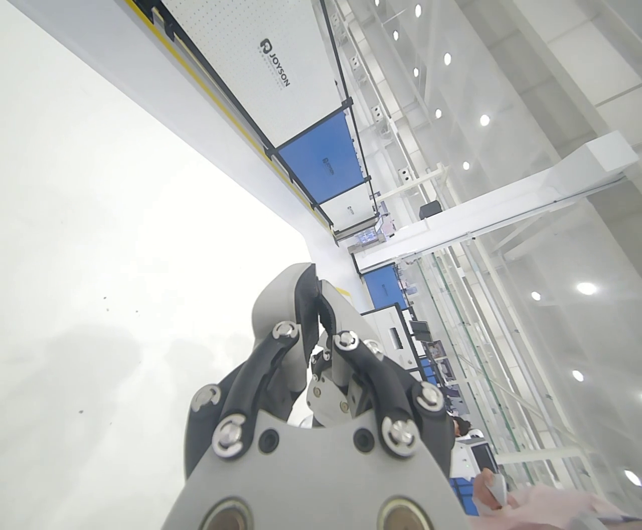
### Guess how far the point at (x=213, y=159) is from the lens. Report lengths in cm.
It's roughly 144.1 centimetres from the lens.

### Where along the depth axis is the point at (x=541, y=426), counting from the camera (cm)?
Somewhere near 390.0 centimetres.

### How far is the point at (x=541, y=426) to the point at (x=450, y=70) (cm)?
I get 628.7 centimetres.

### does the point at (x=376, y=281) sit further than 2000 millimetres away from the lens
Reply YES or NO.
YES

